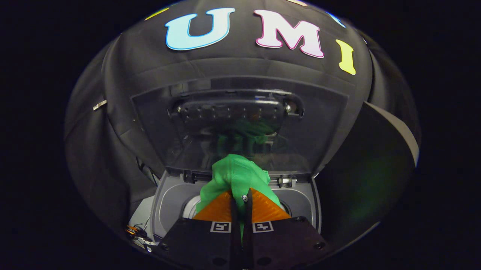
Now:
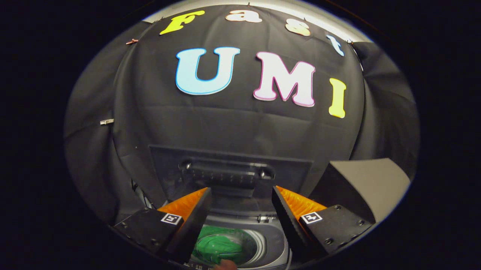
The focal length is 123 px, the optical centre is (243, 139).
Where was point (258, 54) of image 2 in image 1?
[256, 11]
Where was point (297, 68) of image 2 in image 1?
[300, 25]
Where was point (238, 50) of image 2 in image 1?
[233, 9]
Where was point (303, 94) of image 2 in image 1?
[311, 46]
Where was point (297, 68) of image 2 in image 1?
[300, 24]
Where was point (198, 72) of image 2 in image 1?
[190, 31]
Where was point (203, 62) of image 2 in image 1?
[195, 23]
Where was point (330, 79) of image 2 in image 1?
[337, 40]
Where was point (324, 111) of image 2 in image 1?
[334, 65]
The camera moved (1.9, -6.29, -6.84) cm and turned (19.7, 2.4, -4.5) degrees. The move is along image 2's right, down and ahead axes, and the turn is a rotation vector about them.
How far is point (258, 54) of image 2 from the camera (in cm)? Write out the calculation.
Same point in image 1: (256, 11)
Lens distortion: too large to triangulate
Depth ≈ 48.5 cm
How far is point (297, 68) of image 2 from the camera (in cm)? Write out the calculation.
Same point in image 1: (300, 24)
Lens distortion: too large to triangulate
Depth ≈ 52.8 cm
